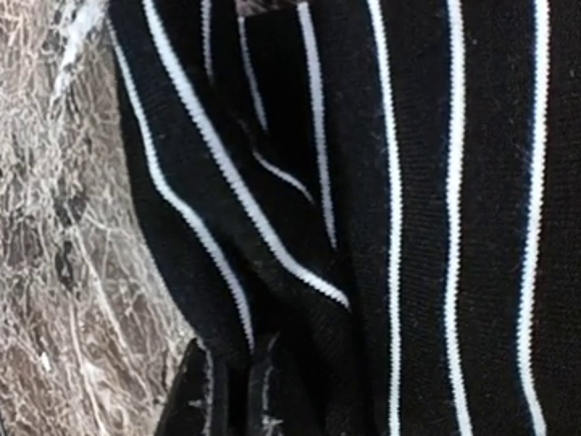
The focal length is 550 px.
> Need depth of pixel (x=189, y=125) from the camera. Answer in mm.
72 mm.
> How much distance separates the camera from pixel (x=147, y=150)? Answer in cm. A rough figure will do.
7 cm.
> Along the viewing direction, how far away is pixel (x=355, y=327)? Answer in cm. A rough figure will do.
8 cm.
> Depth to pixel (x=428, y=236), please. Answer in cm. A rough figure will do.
7 cm.
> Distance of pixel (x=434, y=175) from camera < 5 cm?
No.
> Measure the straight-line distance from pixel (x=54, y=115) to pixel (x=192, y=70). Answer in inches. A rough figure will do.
3 in.
